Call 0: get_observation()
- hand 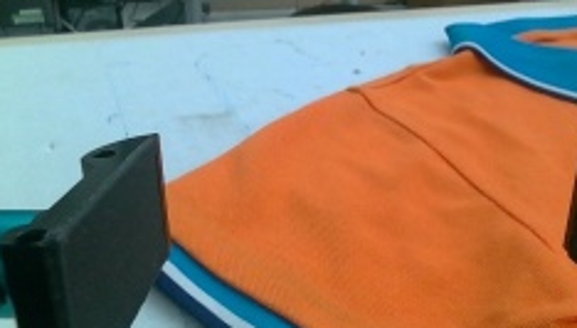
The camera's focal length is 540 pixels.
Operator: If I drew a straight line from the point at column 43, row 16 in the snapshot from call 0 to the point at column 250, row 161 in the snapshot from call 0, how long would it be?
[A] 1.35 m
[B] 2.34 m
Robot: [A]
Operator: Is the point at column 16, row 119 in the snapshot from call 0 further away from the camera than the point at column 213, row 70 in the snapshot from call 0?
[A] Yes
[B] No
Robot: [B]
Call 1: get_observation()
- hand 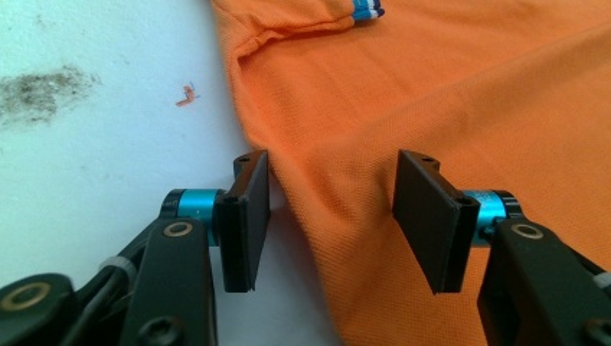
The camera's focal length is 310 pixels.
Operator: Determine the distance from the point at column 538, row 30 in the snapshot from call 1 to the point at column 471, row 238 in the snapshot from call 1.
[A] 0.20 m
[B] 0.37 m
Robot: [A]
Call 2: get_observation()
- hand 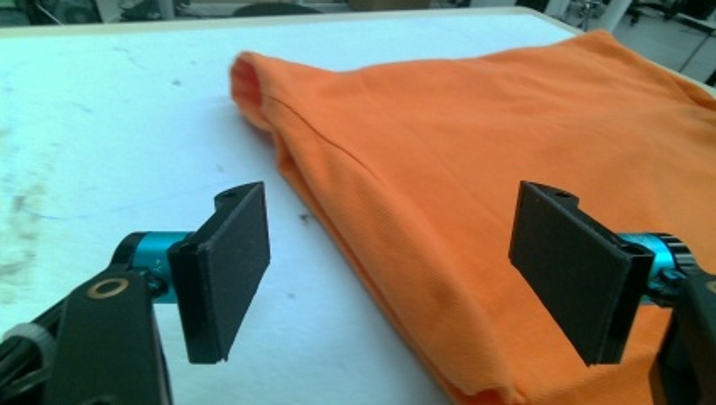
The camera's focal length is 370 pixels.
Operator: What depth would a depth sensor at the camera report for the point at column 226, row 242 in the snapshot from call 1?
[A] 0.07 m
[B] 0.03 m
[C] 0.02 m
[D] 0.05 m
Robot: [A]
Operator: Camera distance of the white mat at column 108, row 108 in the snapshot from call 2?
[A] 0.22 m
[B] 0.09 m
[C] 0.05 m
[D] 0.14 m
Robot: [A]
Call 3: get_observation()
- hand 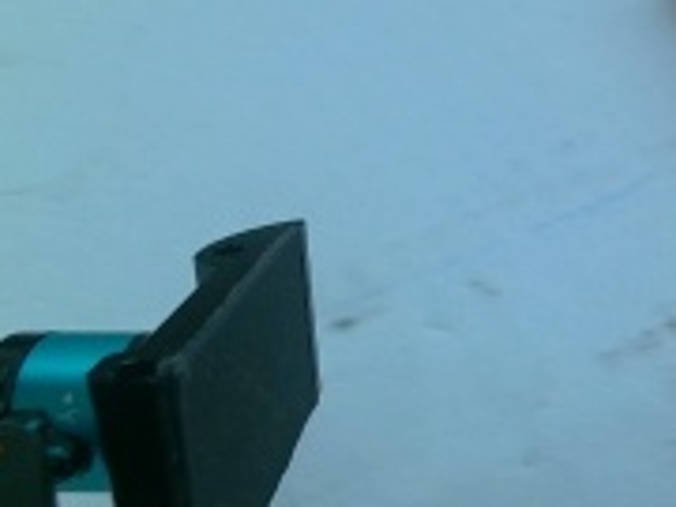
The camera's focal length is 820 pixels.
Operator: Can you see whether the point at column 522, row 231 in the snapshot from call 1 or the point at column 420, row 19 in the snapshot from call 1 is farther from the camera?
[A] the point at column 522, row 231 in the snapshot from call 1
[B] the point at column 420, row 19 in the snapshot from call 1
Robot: [B]
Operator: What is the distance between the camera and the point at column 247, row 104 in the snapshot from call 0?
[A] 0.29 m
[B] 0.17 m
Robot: [A]
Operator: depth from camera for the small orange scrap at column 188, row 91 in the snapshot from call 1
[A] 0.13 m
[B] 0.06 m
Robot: [A]
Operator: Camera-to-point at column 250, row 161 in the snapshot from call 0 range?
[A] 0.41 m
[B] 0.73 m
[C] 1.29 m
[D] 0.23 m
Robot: [D]
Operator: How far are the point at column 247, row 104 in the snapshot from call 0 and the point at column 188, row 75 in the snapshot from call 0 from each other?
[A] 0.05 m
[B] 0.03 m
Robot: [A]
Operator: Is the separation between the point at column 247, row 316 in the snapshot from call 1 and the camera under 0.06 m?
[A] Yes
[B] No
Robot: [B]
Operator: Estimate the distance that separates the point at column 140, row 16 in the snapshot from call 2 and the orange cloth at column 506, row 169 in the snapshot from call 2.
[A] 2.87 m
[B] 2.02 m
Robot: [B]
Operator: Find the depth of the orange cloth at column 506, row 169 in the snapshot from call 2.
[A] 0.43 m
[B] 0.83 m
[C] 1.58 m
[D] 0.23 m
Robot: [D]
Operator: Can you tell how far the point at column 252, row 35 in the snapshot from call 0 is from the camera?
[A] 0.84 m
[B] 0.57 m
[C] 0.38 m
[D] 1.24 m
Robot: [C]
